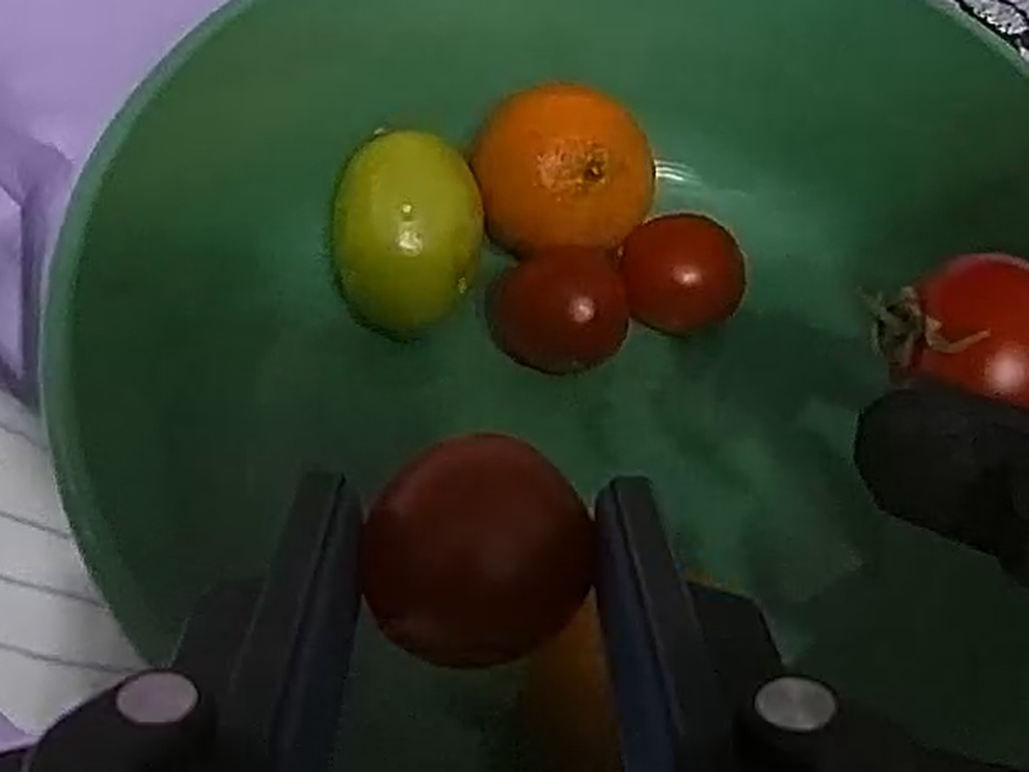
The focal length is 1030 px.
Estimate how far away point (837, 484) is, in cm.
22.2
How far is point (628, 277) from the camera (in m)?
0.233
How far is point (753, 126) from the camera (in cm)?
25.1
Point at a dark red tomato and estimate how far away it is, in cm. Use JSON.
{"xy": [476, 550], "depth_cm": 11.1}
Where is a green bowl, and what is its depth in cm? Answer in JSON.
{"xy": [221, 228], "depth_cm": 20.5}
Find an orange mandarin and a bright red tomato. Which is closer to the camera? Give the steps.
Orange mandarin: at (564, 169), depth ≈ 23.1 cm
Bright red tomato: at (999, 332), depth ≈ 11.5 cm
Comparison: 11.5 < 23.1
Closer to the camera: bright red tomato
